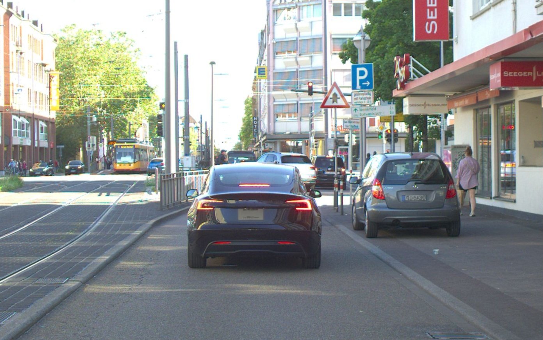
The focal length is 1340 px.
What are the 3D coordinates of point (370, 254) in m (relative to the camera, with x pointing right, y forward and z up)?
(1.59, 21.43, -1.34)

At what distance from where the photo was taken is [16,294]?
46.7 feet

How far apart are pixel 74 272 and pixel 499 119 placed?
20.6 m

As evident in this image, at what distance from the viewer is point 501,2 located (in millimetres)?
36349

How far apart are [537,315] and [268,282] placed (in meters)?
4.44

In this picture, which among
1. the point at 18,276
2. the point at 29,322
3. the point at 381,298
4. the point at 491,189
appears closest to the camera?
the point at 29,322

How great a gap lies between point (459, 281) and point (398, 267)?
2607 mm

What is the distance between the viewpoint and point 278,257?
1750 cm

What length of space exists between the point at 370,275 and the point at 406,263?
1688mm

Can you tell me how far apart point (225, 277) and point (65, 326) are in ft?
17.2

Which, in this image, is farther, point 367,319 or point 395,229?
point 395,229

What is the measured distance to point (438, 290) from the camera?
15558mm

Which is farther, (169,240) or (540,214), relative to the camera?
(540,214)

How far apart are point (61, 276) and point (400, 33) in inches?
1817

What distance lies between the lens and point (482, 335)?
38.8ft

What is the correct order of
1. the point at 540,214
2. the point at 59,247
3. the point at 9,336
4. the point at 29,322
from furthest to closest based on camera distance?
the point at 540,214 > the point at 59,247 > the point at 29,322 > the point at 9,336

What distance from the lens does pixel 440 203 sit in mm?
24616

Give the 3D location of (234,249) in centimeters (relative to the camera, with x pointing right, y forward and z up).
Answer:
(-48, 1735, -102)

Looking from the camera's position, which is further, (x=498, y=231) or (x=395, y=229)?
(x=498, y=231)

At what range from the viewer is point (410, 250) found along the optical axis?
21.9 meters

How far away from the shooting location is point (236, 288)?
1571 cm

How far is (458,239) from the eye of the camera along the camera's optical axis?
973 inches

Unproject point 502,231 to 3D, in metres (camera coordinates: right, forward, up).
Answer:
(4.60, 26.70, -1.21)
